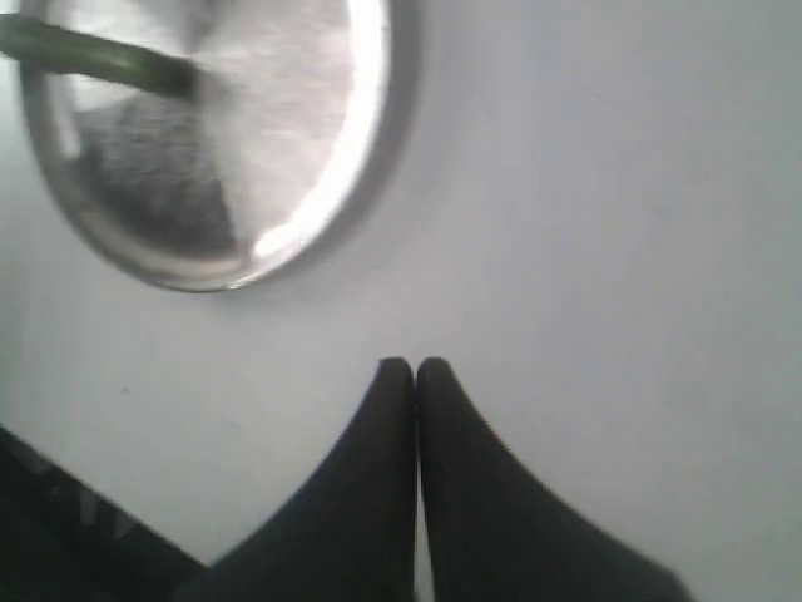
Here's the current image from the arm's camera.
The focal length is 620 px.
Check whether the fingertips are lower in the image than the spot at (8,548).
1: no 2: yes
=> 1
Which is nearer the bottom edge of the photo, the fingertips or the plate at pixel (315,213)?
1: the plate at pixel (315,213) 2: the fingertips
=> 2
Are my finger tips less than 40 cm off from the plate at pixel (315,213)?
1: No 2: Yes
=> 2
